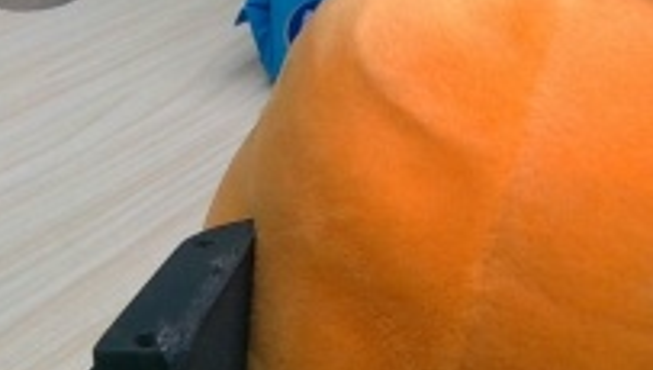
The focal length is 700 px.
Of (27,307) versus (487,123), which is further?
(27,307)

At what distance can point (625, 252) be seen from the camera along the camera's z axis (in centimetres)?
7.6

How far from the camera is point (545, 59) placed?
0.273 feet

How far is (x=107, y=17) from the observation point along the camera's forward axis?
41.7cm

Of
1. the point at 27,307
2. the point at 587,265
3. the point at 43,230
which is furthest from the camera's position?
the point at 43,230

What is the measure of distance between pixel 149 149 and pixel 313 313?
0.23 m

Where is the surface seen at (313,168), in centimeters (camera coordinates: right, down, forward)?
(-0.1, -0.2, 8.6)

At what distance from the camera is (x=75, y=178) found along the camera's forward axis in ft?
0.94

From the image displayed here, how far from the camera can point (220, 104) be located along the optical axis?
0.33 m

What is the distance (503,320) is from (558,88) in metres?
0.03

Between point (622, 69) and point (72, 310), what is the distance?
0.637ft

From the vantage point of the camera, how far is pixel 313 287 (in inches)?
3.28

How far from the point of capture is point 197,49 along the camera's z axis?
377mm

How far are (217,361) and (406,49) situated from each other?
0.04 metres

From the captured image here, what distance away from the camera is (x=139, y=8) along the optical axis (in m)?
0.43

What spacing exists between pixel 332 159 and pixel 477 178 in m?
0.02

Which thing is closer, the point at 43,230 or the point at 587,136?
the point at 587,136

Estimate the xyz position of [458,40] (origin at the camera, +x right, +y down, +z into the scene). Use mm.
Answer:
(16, -18, 86)

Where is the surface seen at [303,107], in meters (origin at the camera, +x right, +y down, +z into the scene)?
(-0.003, -0.010, 0.090)

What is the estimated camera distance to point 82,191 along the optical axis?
280mm

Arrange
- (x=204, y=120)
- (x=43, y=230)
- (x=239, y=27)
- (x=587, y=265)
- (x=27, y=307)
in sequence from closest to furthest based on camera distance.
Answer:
(x=587, y=265)
(x=27, y=307)
(x=43, y=230)
(x=204, y=120)
(x=239, y=27)

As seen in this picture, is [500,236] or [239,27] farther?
[239,27]

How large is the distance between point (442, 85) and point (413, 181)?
0.01m
